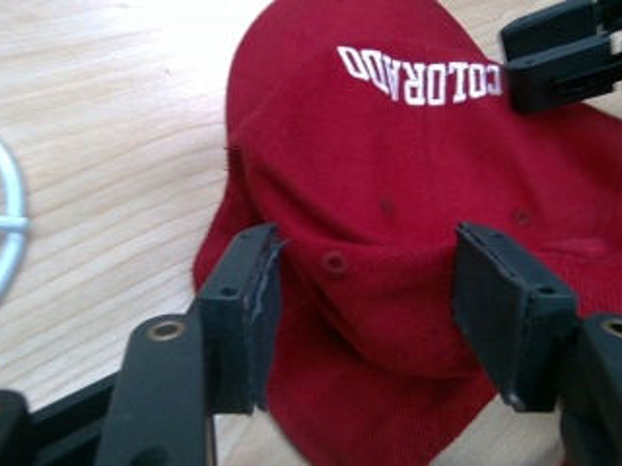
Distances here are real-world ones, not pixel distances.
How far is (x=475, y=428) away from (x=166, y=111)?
18.6cm

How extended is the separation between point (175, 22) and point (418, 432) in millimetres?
233

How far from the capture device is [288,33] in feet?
0.620

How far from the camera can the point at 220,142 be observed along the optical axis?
19.5 cm

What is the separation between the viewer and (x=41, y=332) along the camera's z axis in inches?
5.55

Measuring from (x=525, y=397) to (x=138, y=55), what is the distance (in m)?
0.224

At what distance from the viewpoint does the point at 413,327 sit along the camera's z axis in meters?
0.101

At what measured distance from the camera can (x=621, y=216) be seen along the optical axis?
0.573ft

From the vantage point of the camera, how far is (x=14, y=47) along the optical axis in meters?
0.204

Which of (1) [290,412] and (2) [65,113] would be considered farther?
(2) [65,113]

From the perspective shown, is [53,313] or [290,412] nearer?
[290,412]

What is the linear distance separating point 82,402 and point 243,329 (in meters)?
0.026

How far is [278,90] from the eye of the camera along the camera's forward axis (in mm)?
139

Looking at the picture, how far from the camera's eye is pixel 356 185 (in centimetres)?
14.1

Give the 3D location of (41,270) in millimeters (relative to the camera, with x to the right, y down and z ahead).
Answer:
(-95, 13, 151)

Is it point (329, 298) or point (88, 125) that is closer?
point (329, 298)

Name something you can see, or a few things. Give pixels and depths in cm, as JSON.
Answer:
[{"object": "red cap", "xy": [455, 195], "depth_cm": 16.7}, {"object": "word", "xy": [418, 78], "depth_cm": 17.9}]

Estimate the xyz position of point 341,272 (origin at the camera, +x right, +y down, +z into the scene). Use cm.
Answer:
(0.7, 0.9, 9.8)
